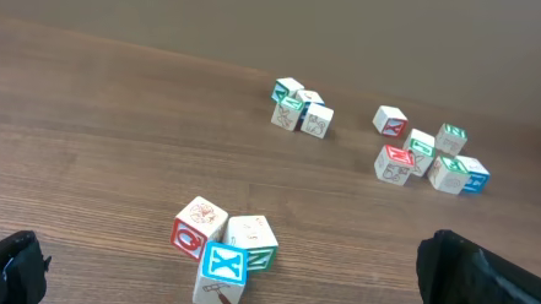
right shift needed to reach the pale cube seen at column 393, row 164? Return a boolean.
True
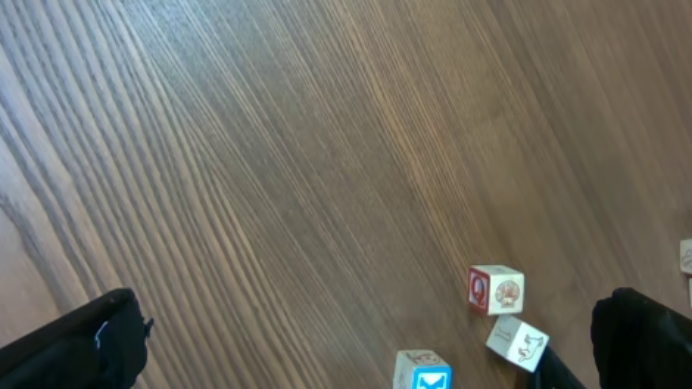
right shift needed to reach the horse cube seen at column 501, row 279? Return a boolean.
True
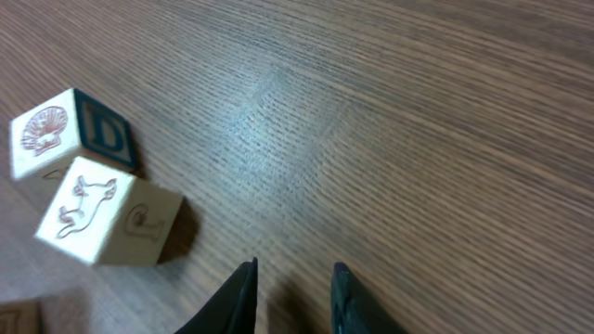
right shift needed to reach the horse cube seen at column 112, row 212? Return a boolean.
False
